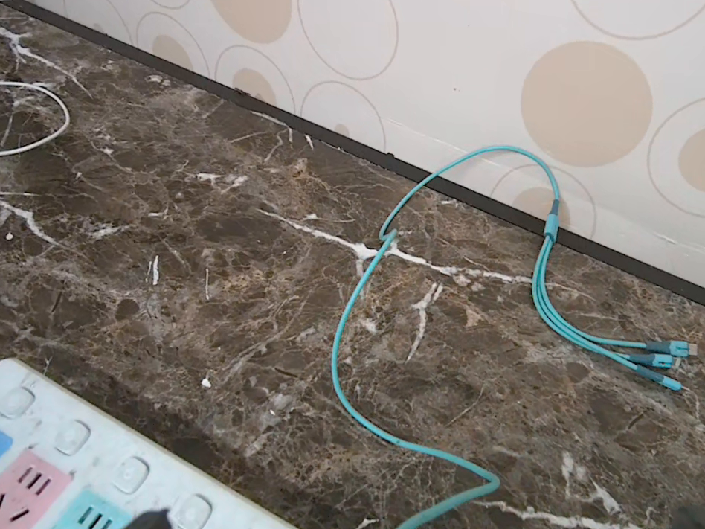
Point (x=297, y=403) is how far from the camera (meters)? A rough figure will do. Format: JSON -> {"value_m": 0.34}
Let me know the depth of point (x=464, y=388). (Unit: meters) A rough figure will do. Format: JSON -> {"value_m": 0.35}
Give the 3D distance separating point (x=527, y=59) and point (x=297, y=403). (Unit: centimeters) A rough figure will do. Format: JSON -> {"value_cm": 30}
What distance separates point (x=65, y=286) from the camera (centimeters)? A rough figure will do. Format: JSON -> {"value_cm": 40}
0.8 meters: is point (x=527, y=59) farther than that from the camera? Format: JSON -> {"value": false}
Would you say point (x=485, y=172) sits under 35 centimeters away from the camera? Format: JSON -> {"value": false}
